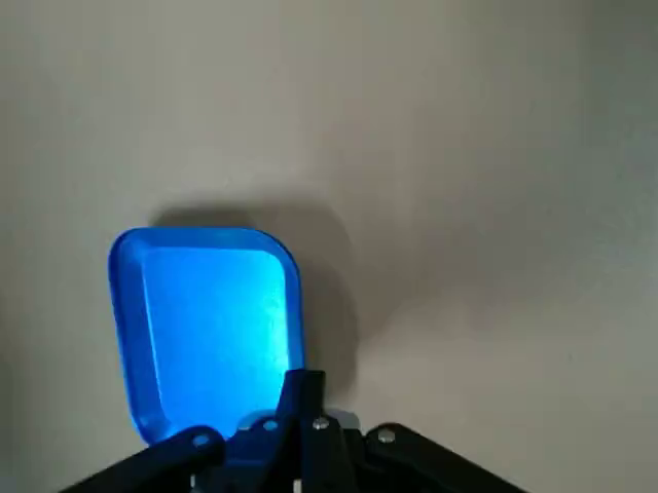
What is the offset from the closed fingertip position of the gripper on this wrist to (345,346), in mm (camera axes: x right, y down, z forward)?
(16, -10, 26)

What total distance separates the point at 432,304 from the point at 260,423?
92 millimetres

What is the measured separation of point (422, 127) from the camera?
15.2 centimetres

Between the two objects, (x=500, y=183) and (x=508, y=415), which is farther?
(x=508, y=415)

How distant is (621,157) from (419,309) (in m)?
0.095

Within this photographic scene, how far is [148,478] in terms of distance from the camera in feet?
0.290

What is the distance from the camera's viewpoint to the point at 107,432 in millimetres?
217

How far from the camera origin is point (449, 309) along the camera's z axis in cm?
17.0

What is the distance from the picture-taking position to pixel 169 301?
0.586 feet

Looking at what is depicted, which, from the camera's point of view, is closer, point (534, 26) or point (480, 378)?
point (534, 26)

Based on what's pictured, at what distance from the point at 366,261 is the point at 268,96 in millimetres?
78

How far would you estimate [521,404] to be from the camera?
0.177 m

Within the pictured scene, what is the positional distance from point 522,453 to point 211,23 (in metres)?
0.230

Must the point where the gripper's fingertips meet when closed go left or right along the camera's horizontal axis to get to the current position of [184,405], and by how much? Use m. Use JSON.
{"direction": "left", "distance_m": 0.061}

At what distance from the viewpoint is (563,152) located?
14.7 centimetres

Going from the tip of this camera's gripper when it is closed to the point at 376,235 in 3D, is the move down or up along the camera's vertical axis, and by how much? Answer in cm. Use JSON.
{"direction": "up", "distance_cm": 6.0}

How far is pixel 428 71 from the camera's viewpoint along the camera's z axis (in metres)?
0.146

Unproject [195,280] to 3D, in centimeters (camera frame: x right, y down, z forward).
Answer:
(-5.9, 1.4, 17.4)

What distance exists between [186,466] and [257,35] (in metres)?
0.146

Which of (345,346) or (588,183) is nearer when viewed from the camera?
(588,183)

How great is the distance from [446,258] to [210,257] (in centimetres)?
9.9

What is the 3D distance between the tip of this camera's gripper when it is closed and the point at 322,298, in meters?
0.039

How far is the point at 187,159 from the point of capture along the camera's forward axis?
16.9 cm

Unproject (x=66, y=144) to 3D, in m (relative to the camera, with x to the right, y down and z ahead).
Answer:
(-0.117, -0.046, 0.176)

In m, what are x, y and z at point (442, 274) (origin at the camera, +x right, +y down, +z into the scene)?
(0.047, 0.011, 0.166)
